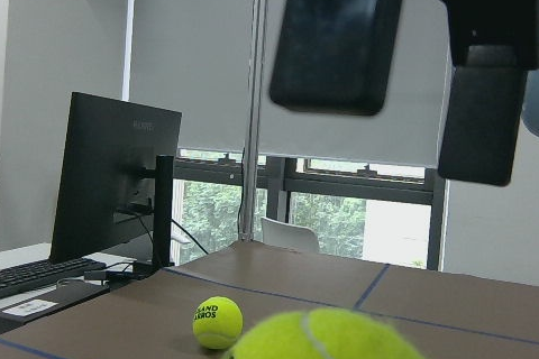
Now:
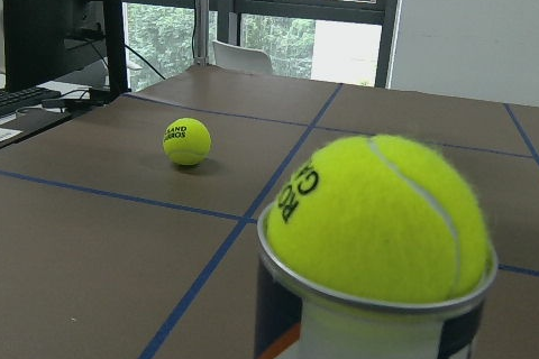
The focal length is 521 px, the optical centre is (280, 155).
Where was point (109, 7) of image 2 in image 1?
[159, 184]
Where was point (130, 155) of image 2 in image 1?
[158, 335]
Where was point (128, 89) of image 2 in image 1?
[170, 263]
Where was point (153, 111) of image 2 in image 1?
[190, 287]
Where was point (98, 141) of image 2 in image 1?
[128, 318]
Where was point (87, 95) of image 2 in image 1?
[130, 268]
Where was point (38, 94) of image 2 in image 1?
[84, 265]
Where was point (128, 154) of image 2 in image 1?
[156, 333]
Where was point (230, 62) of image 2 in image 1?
[276, 238]
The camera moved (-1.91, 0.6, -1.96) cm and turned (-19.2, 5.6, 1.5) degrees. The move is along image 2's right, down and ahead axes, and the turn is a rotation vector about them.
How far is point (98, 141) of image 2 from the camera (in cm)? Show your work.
Match in image 1: (128, 318)
Lens distortion: small
With the camera's turn undone = (128, 318) rotated by (19.2, -5.6, -1.5) degrees = (81, 145)
Disparity in x = 81 - 98 = -17 px
Pixels from centre = 81 - 280 = -199 px
Depth = (focal length · move right - pixels from centre · move ahead) / disparity = (521 · (-1.91) - (-199) · (-1.96)) / (-17) = (-995.11 - 390.04) / (-17) = -1385.15 / (-17) = 81.5 cm
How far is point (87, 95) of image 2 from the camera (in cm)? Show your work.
Match in image 1: (130, 268)
Lens distortion: small
With the camera's turn undone = (130, 268) rotated by (19.2, -5.6, -1.5) degrees = (77, 97)
Disparity in x = 77 - 87 = -10 px
Pixels from centre = 77 - 280 = -203 px
Depth = (focal length · move right - pixels from centre · move ahead) / disparity = (521 · (-1.91) - (-203) · (-1.96)) / (-10) = (-995.11 - 397.88) / (-10) = -1392.99 / (-10) = 139.3 cm
